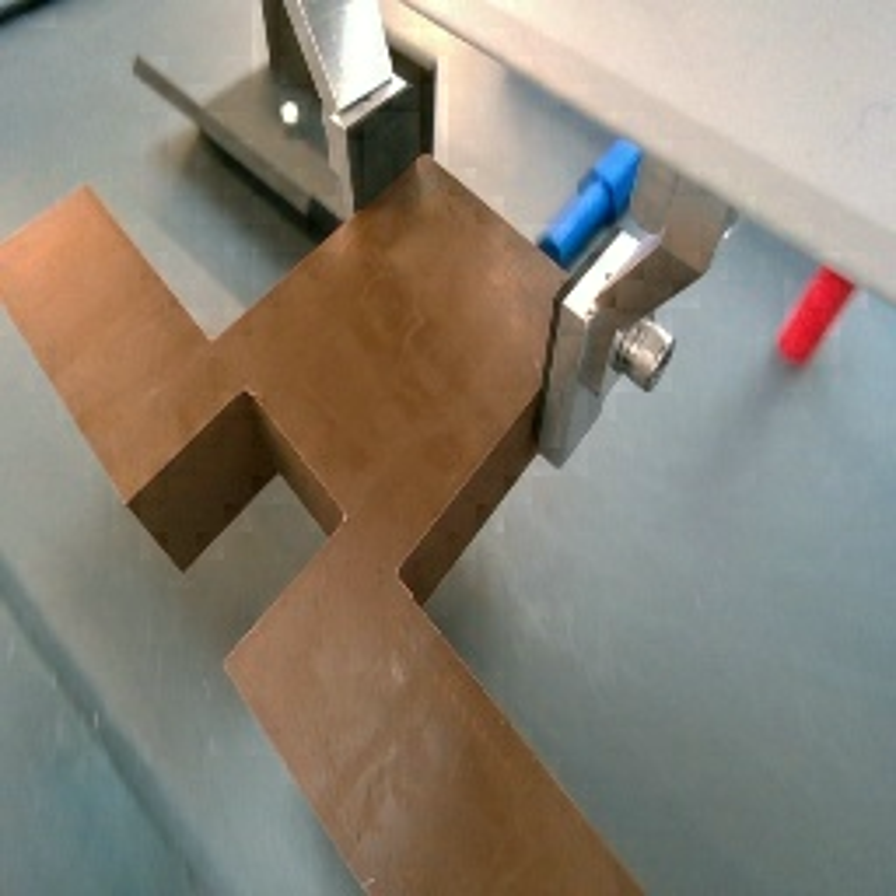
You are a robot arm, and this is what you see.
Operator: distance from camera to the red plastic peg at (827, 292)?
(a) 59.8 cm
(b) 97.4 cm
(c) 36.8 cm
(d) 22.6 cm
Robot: d
